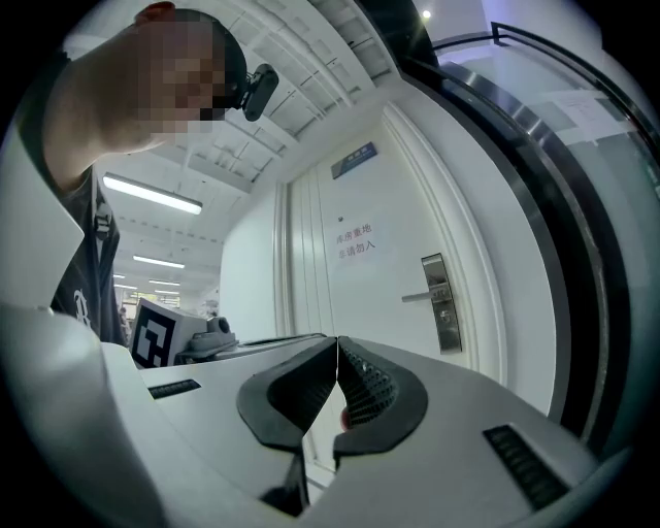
(1) Between the spot at pixel (298, 197) and the spot at pixel (198, 249), what's the distance? [centimetres] Round it. Leave out the unit.
Solution: 280
(2) Looking at this photo, what's the depth of the spot at pixel (367, 325)? [centimetres] Round it. Leave out the unit.
Solution: 56
(3) What is the distance between the camera and the spot at pixel (298, 197)? [centimetres] Round it. Leave out the unit.
Solution: 101
(4) Does the gap between the lens and the spot at pixel (213, 224) exceed 300 cm?
Solution: nope
(5) distance camera the spot at pixel (419, 178)
[centimetres] Round it. Leave out the unit.
Solution: 51
